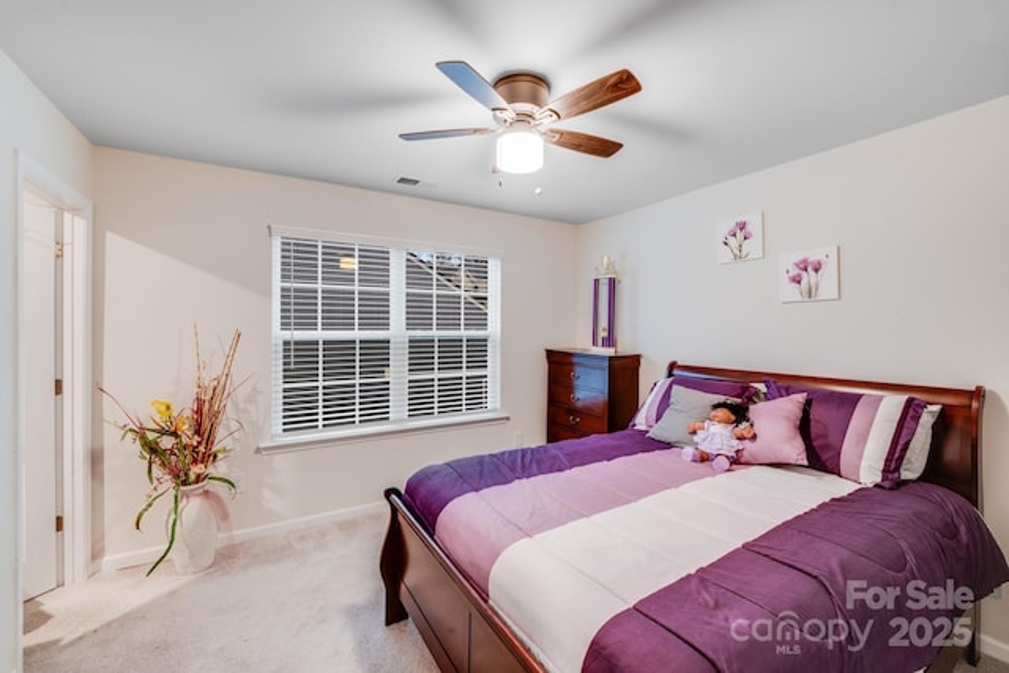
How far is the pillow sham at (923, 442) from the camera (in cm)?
204.1
